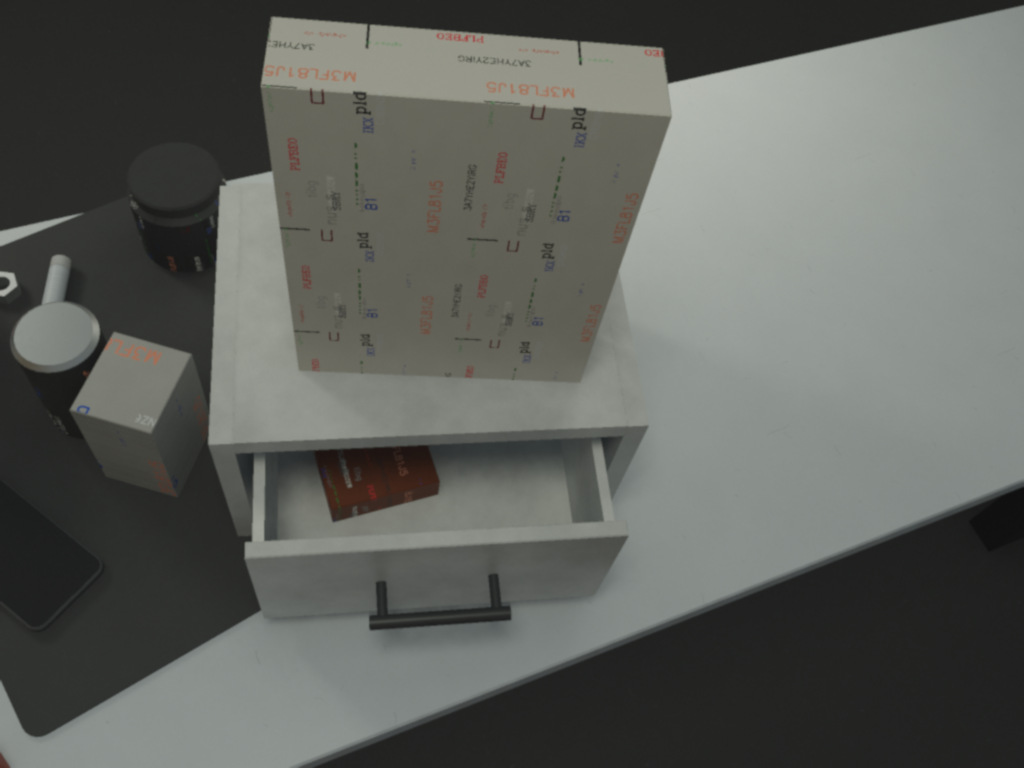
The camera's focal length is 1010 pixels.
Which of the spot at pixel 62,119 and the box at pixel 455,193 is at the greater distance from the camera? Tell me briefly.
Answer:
The farther one is the spot at pixel 62,119.
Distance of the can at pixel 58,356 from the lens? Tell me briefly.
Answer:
Maybe 77.4 cm.
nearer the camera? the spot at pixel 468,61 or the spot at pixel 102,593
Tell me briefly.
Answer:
The closer one is the spot at pixel 468,61.
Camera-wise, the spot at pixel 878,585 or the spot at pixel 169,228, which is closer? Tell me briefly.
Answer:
The closer one is the spot at pixel 169,228.
